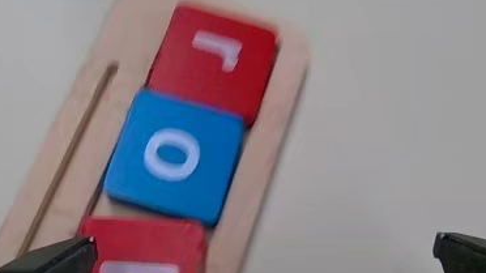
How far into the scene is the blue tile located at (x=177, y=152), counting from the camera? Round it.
14 centimetres
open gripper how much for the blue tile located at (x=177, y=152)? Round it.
3 centimetres
